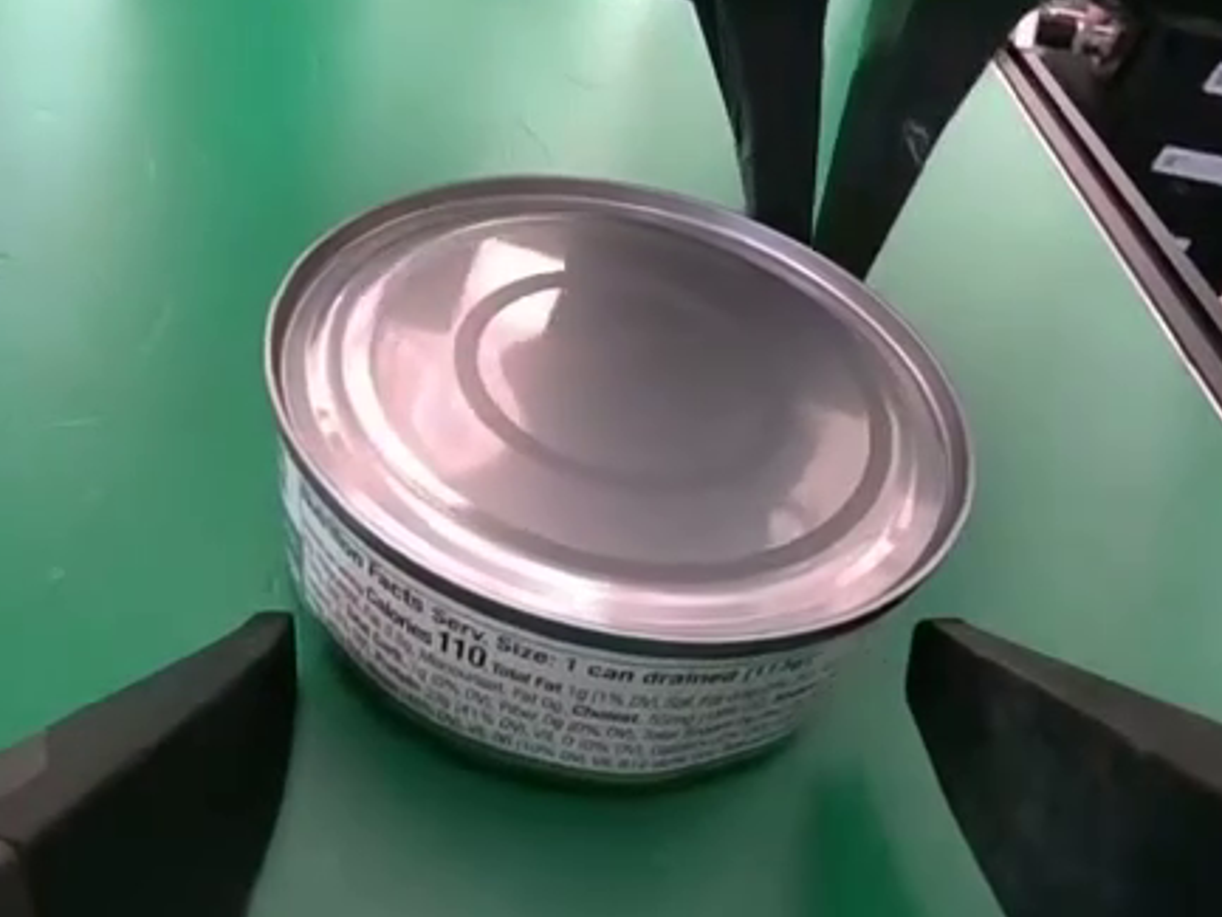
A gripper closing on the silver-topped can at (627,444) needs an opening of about 7.9 cm.
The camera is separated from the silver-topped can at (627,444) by 10.2 cm.
